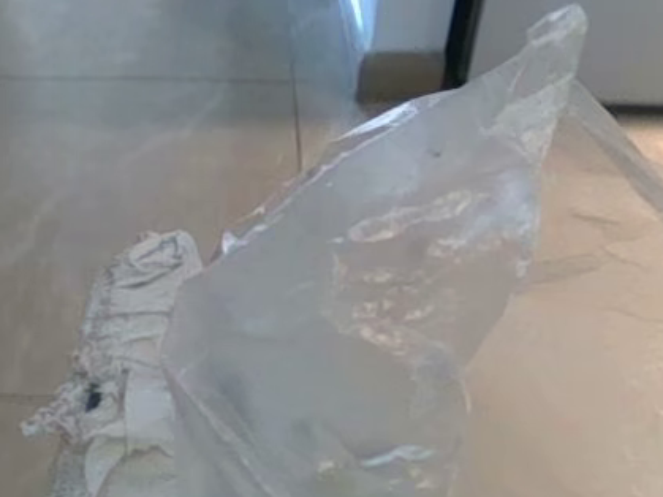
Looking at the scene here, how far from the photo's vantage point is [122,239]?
1.187 meters

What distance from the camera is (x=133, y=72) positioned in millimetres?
1482

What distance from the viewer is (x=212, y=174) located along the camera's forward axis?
4.282 ft

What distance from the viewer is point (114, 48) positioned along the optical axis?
60.11 inches

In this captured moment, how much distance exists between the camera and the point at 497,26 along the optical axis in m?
1.376

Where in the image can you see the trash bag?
(364, 393)

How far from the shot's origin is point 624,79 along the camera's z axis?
1445 mm

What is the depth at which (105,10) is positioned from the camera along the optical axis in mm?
1613
